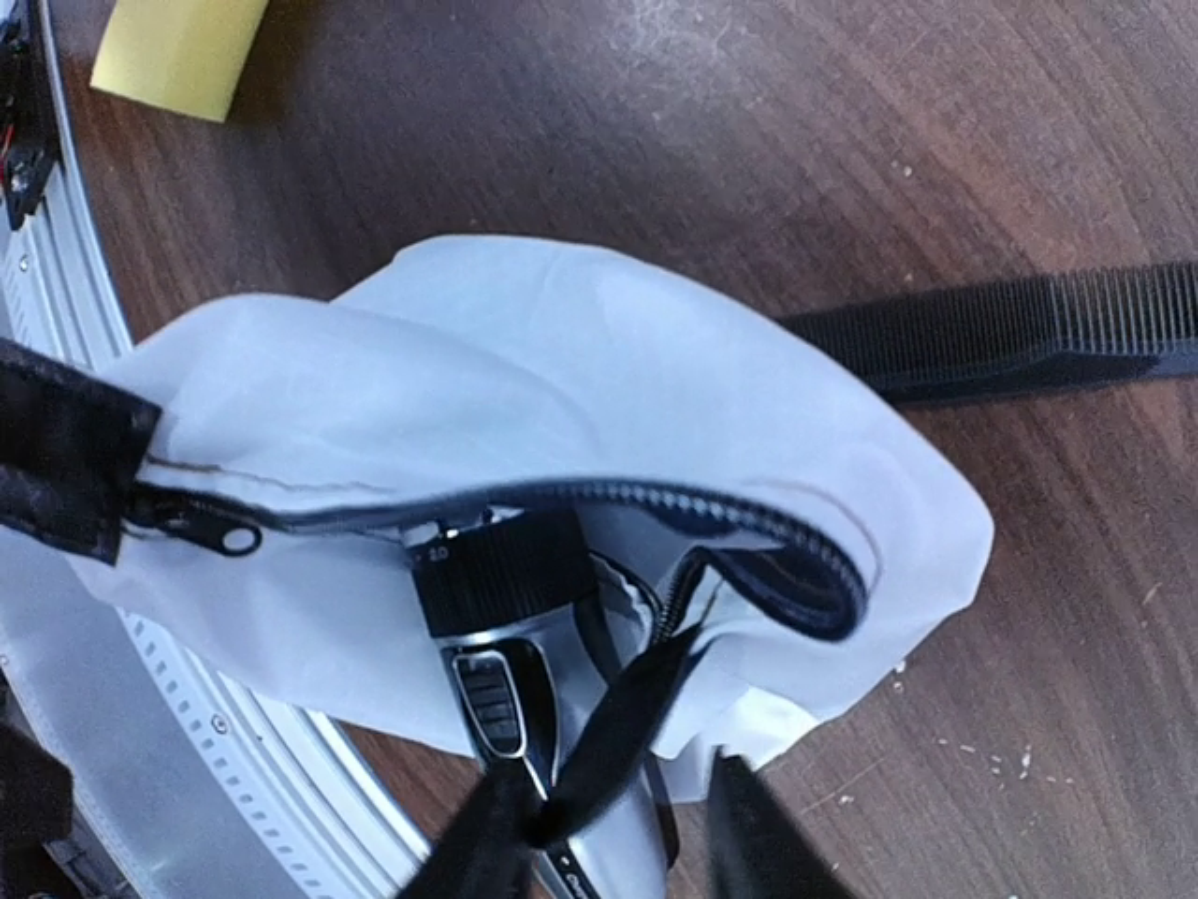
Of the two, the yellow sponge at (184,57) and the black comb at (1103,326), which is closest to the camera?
I'd say the black comb.

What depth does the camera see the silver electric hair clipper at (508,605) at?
Approximately 4.7 inches.

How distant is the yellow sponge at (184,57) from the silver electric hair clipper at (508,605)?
I'd say 7.8 inches.

